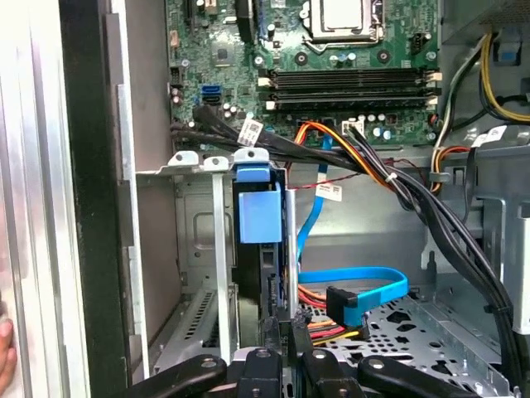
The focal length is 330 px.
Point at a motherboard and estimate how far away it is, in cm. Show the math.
Position in the image: (282, 64)
Edge pixels: (170, 72), (439, 72)
Apparent size = 439 - 170 = 269 px
True size ~ 23.5 cm
Distance from the camera = focal length * true size / apparent size = 330 * 23.5 / 269 = 28.8 cm
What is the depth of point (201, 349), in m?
0.21
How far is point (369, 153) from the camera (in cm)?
25.3
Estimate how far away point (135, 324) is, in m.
0.16
